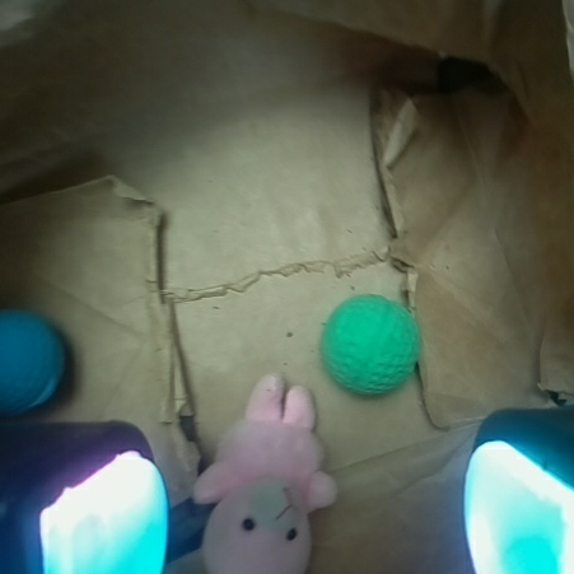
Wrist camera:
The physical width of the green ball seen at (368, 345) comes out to 1.5 inches.
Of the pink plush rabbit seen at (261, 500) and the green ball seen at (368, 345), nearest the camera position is the pink plush rabbit.
